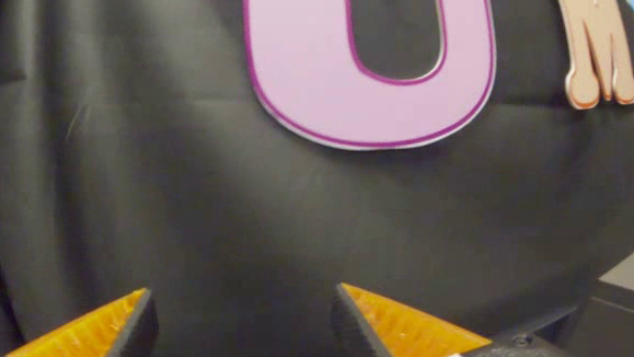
Input: Could you estimate how far the spot at pixel (360, 198) is from the camera?
Output: 12.6 inches
Input: Tell me the distance between the camera and the spot at pixel (244, 56).
Output: 11.0 inches
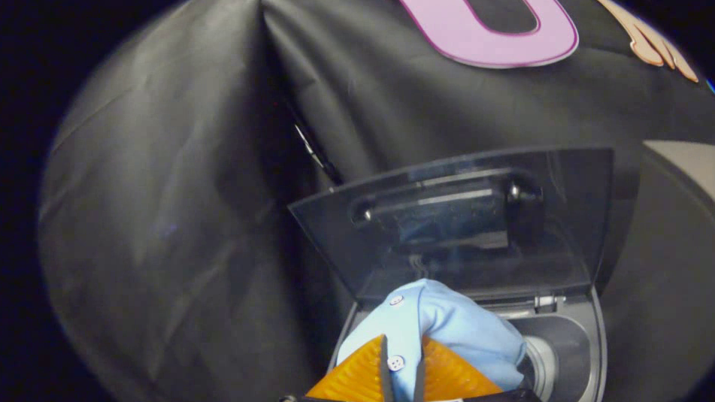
Input: Could you estimate how far the spot at pixel (568, 128) is from the camera?
Output: 11.0 inches
Input: Tell me the distance between the camera and the spot at pixel (373, 130).
Output: 16.6 inches
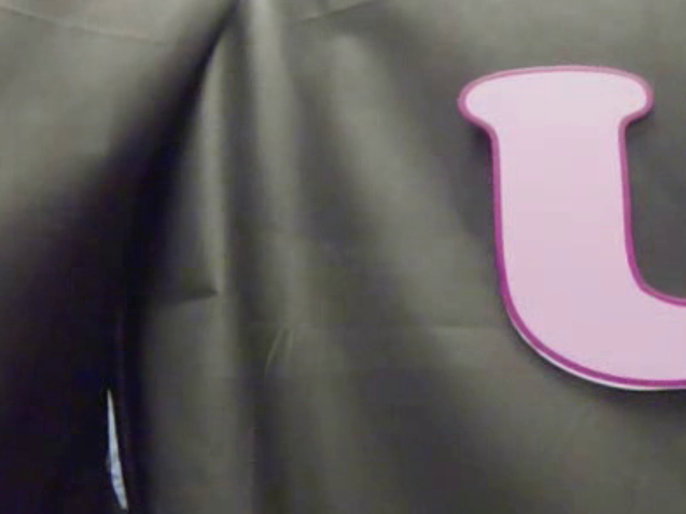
Input: Could you estimate how far the spot at pixel (101, 77) is from the camera?
Output: 13.8 inches
Input: Tell me the distance between the camera and the spot at pixel (443, 261).
Output: 15.2 inches
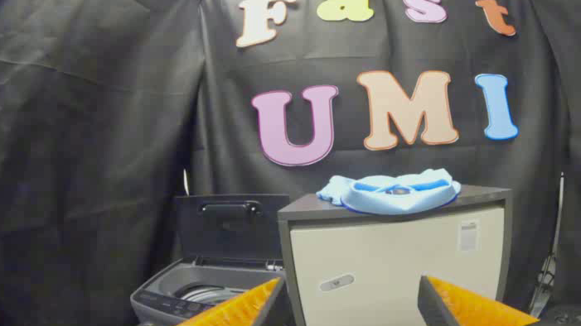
Input: Could you estimate how far the cream cabinet @ (399, 307) is from the camera?
Output: 13.4 inches
Input: Tell me the distance between the camera and the light blue garment @ (390, 191).
Output: 15.0 inches
